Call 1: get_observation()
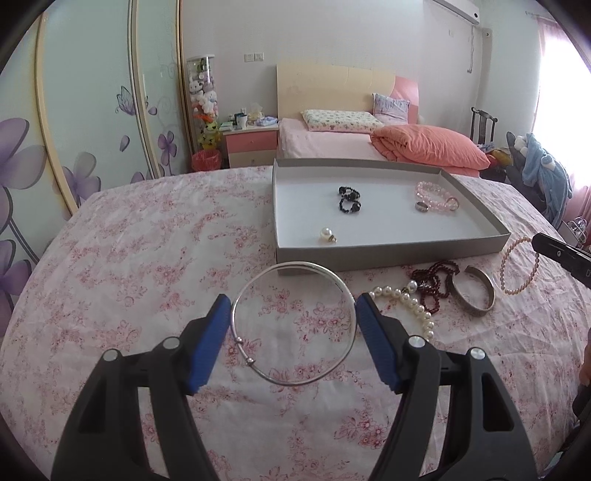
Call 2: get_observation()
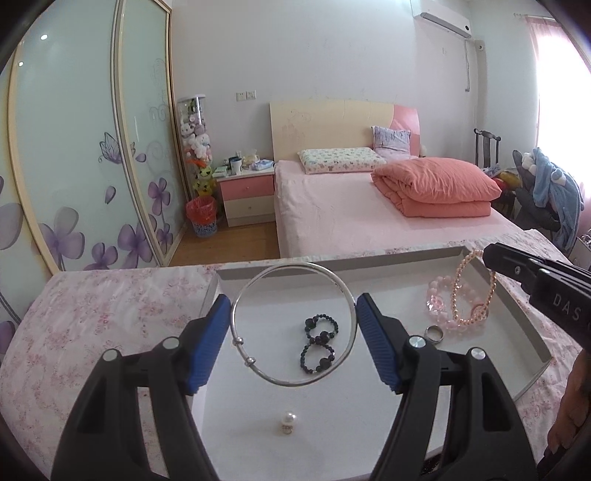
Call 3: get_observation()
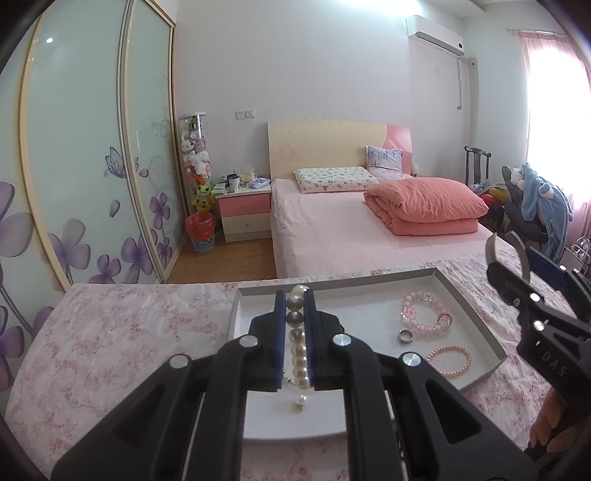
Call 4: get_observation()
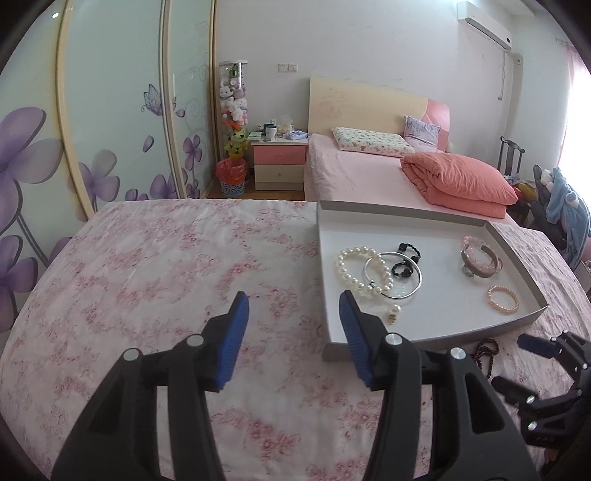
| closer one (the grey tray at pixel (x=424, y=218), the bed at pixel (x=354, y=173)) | The grey tray. |
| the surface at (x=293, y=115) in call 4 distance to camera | 74.0 in. |
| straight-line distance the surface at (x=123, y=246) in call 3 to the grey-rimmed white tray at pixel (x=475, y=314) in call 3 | 58.9 in. |
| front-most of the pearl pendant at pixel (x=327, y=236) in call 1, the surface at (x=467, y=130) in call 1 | The pearl pendant at pixel (x=327, y=236) in call 1. |
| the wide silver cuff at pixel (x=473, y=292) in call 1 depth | 7.4 in. |
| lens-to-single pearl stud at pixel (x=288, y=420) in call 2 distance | 5.2 in. |
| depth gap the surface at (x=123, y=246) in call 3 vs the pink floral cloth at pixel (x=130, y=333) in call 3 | 31.1 in. |
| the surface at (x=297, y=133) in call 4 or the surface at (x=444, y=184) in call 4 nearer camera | The surface at (x=444, y=184) in call 4. |
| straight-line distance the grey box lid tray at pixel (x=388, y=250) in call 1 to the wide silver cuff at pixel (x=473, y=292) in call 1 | 4.8 in. |
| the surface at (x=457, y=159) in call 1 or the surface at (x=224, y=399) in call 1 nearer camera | The surface at (x=224, y=399) in call 1. |
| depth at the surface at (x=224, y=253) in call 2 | 63.4 in. |
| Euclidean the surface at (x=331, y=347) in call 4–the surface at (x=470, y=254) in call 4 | 10.6 in. |
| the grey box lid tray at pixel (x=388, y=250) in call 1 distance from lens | 7.8 in. |
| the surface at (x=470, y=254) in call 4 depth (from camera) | 10.4 in. |
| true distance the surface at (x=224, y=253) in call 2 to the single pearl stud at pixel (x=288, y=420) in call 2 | 61.7 in. |
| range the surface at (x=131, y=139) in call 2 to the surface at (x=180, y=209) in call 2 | 34.1 in. |
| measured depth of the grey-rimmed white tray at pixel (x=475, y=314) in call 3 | 9.1 in. |
